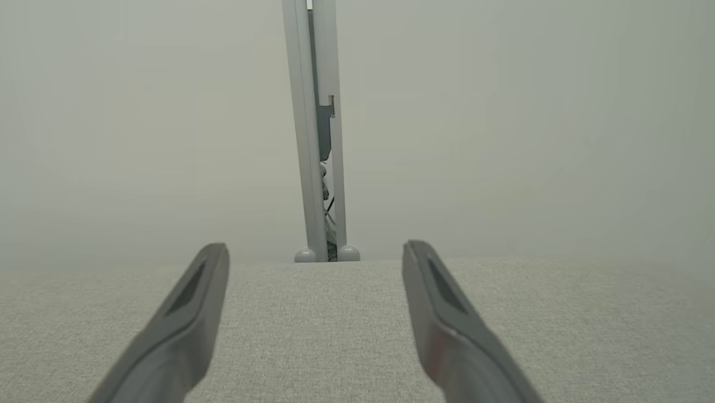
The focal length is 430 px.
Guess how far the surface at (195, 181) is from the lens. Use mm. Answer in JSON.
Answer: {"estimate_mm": 693}
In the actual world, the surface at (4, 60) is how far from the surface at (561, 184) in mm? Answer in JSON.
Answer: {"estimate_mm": 888}
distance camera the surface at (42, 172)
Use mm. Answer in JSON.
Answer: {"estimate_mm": 672}
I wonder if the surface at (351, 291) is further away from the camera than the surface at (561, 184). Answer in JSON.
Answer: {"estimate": false}
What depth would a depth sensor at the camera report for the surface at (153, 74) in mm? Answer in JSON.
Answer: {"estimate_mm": 633}
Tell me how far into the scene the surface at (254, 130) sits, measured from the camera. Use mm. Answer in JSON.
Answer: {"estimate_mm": 672}
